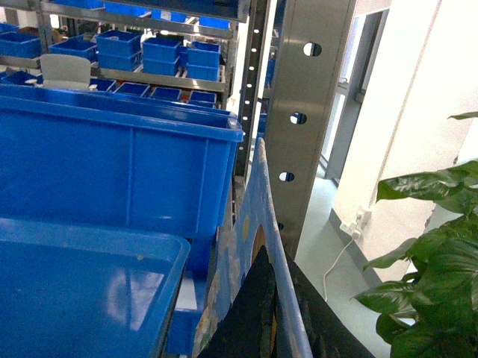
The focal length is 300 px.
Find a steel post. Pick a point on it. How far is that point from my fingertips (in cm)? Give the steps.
Where the fingertips would meet: at (271, 254), depth ≈ 10.1 cm
Steel post: at (311, 112), depth ≈ 23.9 cm
Ahead = object depth - fingertip depth = 23.9 - 10.1 = 13.8 cm
Right of the fingertips ≈ 4.4 cm
Down from the fingertips ≈ -8.3 cm
Straight-line distance = √(ahead² + right² + down²) = √(13.8² + 4.4² + (-8.3)²) = 16.7 cm
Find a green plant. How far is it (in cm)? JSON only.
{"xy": [426, 246], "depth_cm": 88.8}
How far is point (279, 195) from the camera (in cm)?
26.8
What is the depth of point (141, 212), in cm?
41.8
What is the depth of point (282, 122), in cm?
24.1
